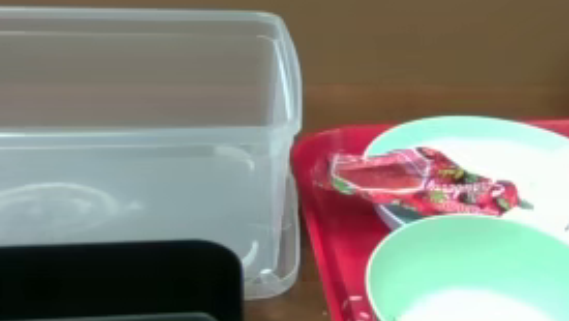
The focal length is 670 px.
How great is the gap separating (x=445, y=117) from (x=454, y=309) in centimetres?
20.4

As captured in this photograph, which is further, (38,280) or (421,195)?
(421,195)

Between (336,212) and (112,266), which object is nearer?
(112,266)

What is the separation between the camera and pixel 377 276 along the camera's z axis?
317mm

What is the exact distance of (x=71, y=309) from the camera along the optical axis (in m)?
0.353

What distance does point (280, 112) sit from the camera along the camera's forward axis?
37.7 centimetres

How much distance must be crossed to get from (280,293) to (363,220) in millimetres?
84

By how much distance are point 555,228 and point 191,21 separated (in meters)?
0.280

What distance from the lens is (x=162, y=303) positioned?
0.355 m

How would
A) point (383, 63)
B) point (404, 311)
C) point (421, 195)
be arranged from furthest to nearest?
1. point (383, 63)
2. point (421, 195)
3. point (404, 311)

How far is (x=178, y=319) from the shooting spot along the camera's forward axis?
354 mm

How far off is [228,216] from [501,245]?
5.79 inches

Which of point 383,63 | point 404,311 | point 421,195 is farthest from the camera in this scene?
point 383,63

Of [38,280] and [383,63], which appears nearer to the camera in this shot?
[38,280]

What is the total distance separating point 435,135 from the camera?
0.511 meters

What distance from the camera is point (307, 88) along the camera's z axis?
0.619 meters

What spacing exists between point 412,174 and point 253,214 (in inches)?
4.68

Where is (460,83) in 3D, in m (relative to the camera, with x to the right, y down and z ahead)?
(0.169, -0.073, 0.631)

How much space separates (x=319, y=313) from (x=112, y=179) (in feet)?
0.421

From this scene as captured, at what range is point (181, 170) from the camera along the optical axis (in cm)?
32.7

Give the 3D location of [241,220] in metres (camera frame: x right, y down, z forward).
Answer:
(-0.021, 0.031, 0.351)

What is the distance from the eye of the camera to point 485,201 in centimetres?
40.5

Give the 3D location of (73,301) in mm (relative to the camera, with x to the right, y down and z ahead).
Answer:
(-105, 71, 352)
